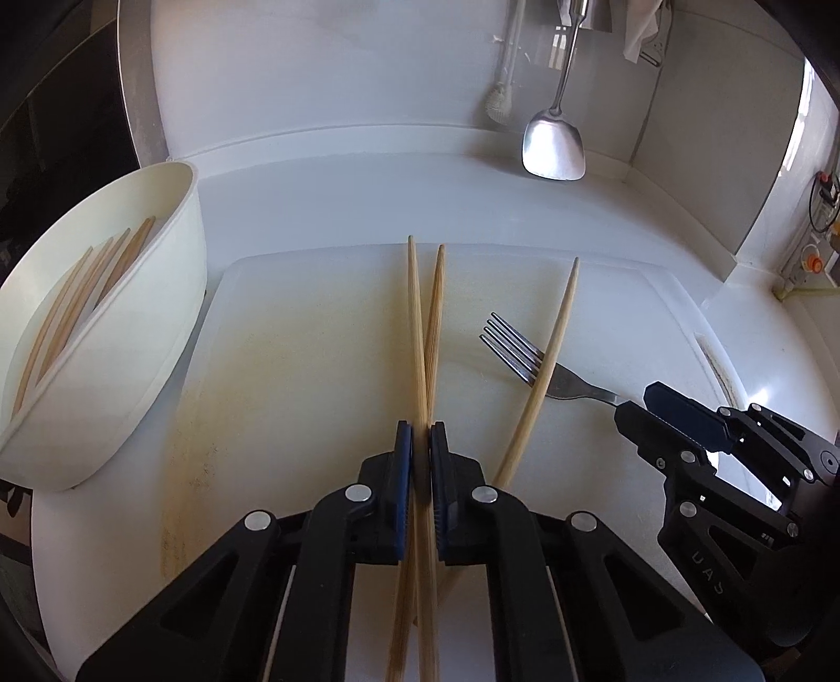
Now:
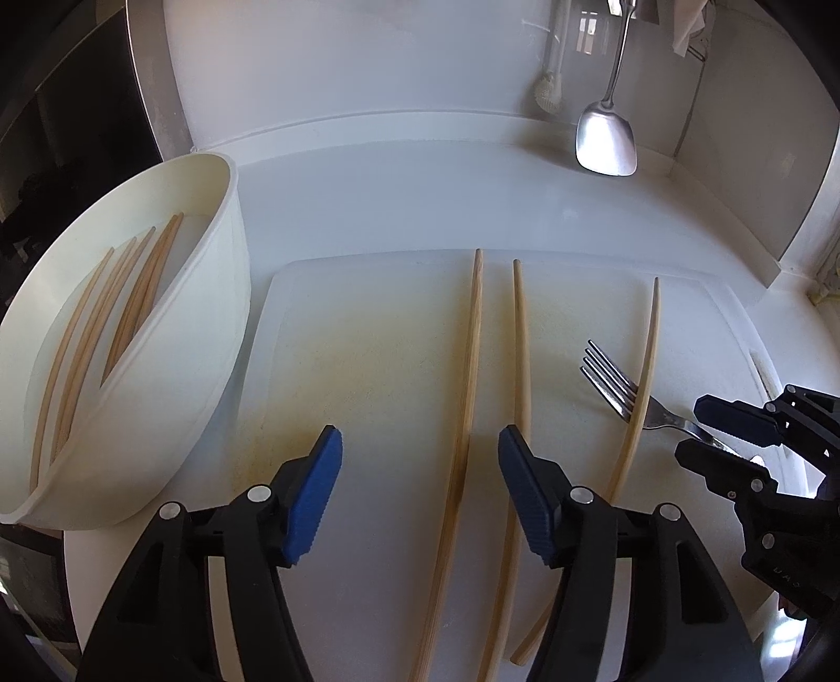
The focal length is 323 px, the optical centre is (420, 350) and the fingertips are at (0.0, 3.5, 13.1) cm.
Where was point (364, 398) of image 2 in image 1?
[285, 371]
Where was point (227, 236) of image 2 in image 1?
[183, 232]
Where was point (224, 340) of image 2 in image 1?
[174, 322]
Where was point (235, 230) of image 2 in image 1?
[193, 227]
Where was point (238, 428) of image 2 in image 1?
[182, 396]
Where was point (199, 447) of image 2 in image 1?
[150, 415]
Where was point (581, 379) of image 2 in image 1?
[486, 348]
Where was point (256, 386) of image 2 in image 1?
[198, 362]
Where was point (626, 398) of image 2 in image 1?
[531, 365]
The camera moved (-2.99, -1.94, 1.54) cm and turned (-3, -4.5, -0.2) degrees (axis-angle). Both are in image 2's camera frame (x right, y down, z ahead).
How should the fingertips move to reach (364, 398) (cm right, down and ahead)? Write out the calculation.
Same point in image 1: (285, 371)
Lens distortion: too large to triangulate
Estimated depth ≈ 13.8 cm
Right of the camera = (x - centre x) * depth / focal length = (364 - 420) * 13.8 / 323 = -2.4 cm
Down from the camera = (y - centre y) * depth / focal length = (398 - 350) * 13.8 / 323 = 2.1 cm
Offset = (right, down, depth) - fingertips = (-2.4, 2.1, 13.8) - (0.0, 3.5, 13.1) = (-2.4, -1.4, 0.7) cm
Is that point where the fingertips would close? maybe
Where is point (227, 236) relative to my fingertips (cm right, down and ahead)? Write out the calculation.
Same point in image 1: (183, 232)
Lens distortion: too large to triangulate
Estimated depth ≈ 11.7 cm
Right of the camera ≈ -8.5 cm
Down from the camera ≈ -5.0 cm
Offset = (right, down, depth) - fingertips = (-8.5, -5.0, 11.7) - (0.0, 3.5, 13.1) = (-8.5, -8.5, -1.4) cm
Is that point where the fingertips would close? no
